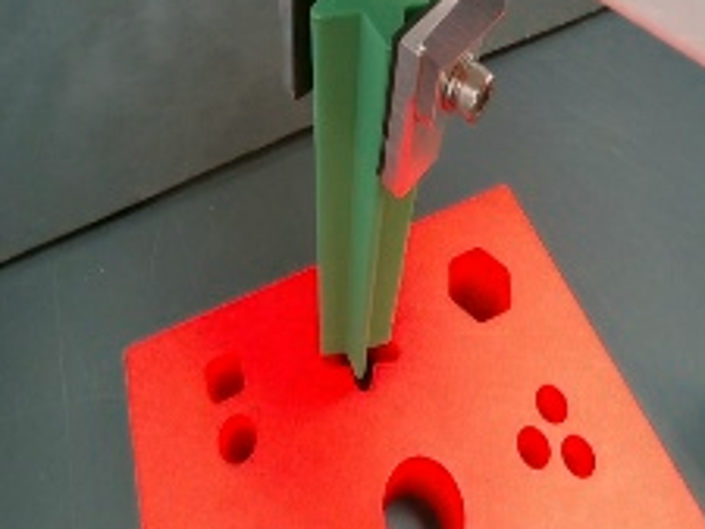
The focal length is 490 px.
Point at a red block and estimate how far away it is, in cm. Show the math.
Pixel: (496, 402)
Edges: (130, 399), (631, 399)
Size in pixels = 631 - 130 = 501 px
True size ≈ 24.5 cm
Depth = focal length × true size / size in pixels = 490 × 24.5 / 501 = 24.0 cm
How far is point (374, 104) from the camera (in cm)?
13.1
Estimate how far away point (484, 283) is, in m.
0.290
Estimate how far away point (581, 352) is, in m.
0.248
